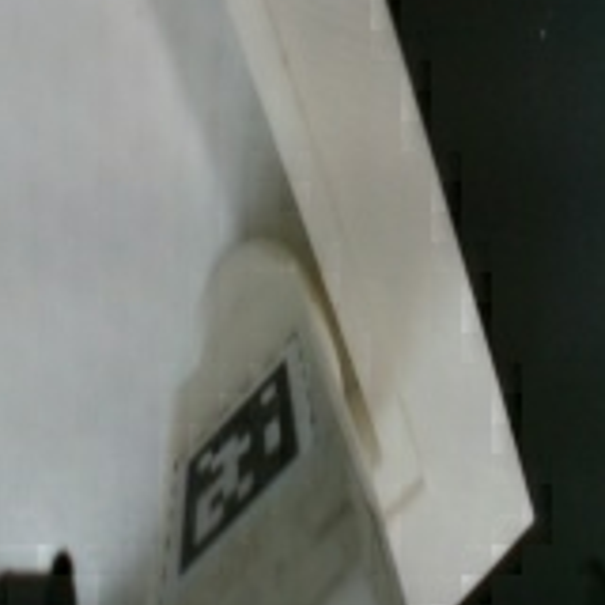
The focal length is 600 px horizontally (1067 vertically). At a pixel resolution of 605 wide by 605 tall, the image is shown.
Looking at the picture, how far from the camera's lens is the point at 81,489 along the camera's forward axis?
15.6 cm

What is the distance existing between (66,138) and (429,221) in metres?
0.09

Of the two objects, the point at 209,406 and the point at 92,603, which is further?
the point at 92,603

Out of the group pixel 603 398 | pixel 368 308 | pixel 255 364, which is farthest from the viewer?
pixel 603 398

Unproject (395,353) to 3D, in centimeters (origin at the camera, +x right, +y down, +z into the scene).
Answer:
(2.0, 0.6, 13.3)

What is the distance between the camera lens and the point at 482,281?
0.16 m

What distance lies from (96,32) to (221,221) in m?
0.04

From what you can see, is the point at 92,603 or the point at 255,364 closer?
the point at 255,364

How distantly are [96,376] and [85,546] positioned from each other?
2.8 cm

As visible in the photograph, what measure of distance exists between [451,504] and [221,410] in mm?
62

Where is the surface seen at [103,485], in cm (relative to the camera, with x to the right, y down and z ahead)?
(-5.2, 2.7, 15.6)

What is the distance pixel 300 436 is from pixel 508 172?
0.09 meters

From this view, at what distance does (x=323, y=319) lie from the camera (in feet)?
0.44

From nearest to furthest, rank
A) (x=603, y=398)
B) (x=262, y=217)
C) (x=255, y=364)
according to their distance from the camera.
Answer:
1. (x=255, y=364)
2. (x=262, y=217)
3. (x=603, y=398)

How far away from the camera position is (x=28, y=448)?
0.15 metres

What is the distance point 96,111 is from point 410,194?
7.4cm

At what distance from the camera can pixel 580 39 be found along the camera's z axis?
0.508 feet

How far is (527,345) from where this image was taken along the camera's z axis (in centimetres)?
16.8

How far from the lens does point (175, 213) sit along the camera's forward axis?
0.481ft

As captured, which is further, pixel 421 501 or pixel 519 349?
pixel 519 349

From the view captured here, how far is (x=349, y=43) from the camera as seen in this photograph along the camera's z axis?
120 mm

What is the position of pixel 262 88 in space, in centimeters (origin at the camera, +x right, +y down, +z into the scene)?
(-0.8, -2.4, 11.9)

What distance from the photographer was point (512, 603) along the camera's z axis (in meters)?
0.18
